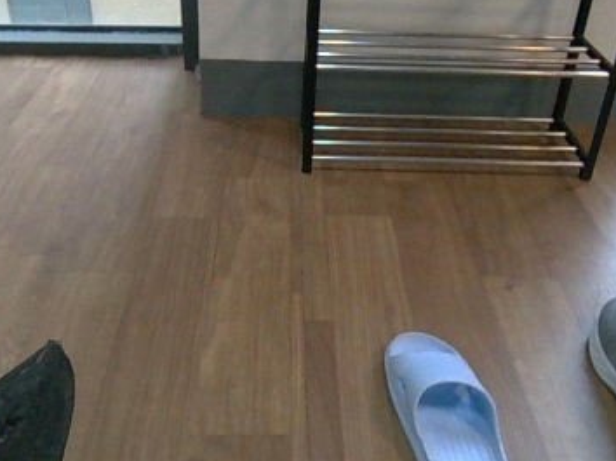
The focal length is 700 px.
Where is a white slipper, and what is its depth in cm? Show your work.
Position in the image: (448, 413)
Edge pixels: (413, 448), (497, 415)
Span in pixels = √((497 − 413)² + (448 − 415)²) = 90 px
True span ≈ 9.6 cm
Distance from the camera = focal length × true span / span in pixels = 700 × 9.6 / 90 = 74.7 cm
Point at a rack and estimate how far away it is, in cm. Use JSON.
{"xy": [340, 141], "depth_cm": 130.1}
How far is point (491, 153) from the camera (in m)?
1.272
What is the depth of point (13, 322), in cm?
85.2
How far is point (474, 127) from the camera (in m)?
1.383
